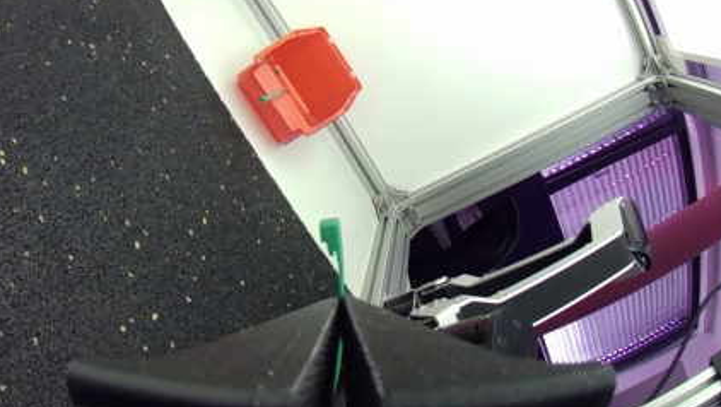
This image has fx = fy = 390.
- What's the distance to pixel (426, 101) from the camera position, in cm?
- 82.4 centimetres
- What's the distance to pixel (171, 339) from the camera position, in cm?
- 26.2 centimetres
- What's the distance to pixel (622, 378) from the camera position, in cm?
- 295.2 centimetres
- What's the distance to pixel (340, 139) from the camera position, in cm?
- 85.3 centimetres
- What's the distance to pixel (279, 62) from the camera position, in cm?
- 70.4 centimetres
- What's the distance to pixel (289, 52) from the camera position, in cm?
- 67.2 centimetres
